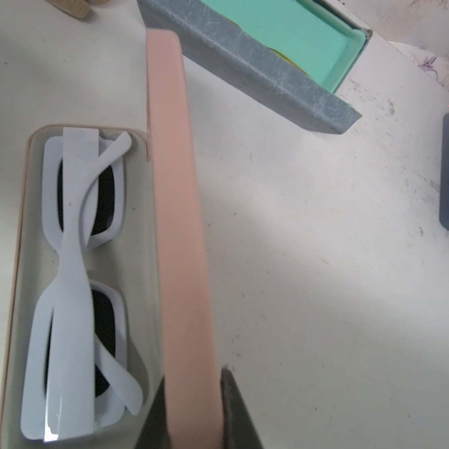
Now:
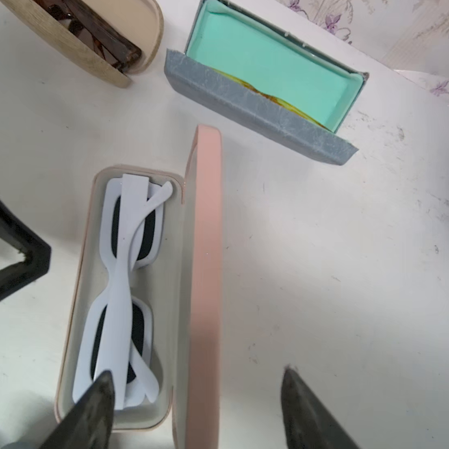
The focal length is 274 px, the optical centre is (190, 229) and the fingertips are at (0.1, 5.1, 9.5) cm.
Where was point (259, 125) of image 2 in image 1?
[251, 80]
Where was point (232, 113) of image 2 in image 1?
[220, 61]
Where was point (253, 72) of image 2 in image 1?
[245, 15]
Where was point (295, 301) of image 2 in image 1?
[282, 287]
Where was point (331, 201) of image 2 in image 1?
[321, 176]
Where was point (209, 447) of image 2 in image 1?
out of view
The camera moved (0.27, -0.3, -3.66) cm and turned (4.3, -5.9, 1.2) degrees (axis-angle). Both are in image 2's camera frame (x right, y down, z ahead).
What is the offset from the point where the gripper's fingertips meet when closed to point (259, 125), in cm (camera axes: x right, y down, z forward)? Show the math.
In image 1: (251, 80)
Lens distortion: small
With the camera's turn undone = (251, 80) rotated by (-4.3, 5.9, -1.2) degrees = (276, 101)
Parallax in y = 101 - 125 = -24 px
Pixels from centre = 101 - 229 = -128 px
Depth = (focal length * move down - pixels from centre * move ahead) / parallax = (274 * (-0.3) - (-128) * (-3.66)) / (-24) = (-82.2 - 468.48) / (-24) = -550.68 / (-24) = 22.9 cm
Right of the camera: about 5.7 cm
Down from the camera: about -8.1 cm
Offset = (right, down, depth) - fingertips = (5.7, -8.1, 22.9) - (0.1, 5.1, 9.5) = (5.6, -13.2, 13.4) cm
Between the fingers? no
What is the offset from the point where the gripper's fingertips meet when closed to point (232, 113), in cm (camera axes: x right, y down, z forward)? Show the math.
In image 1: (220, 61)
Lens distortion: small
With the camera's turn undone = (220, 61) rotated by (-4.3, 5.9, -1.2) degrees = (244, 85)
Parallax in y = 85 - 113 = -28 px
Pixels from centre = 85 - 229 = -144 px
Depth = (focal length * move down - pixels from centre * move ahead) / parallax = (274 * (-0.3) - (-144) * (-3.66)) / (-28) = (-82.2 - 527.04) / (-28) = -609.24 / (-28) = 21.8 cm
Right of the camera: about 3.4 cm
Down from the camera: about -8.6 cm
Offset = (right, down, depth) - fingertips = (3.4, -8.6, 21.8) - (0.1, 5.1, 9.5) = (3.3, -13.7, 12.3) cm
Between the fingers? no
